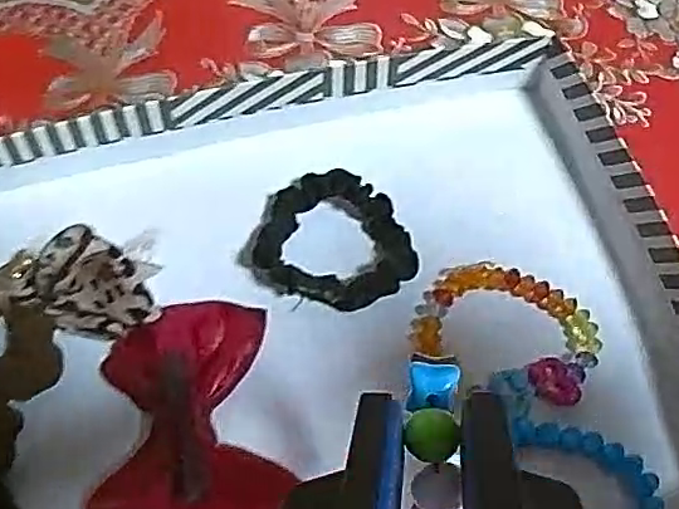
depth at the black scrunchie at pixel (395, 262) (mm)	313
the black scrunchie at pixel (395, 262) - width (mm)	66
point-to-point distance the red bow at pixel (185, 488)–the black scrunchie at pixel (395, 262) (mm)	122
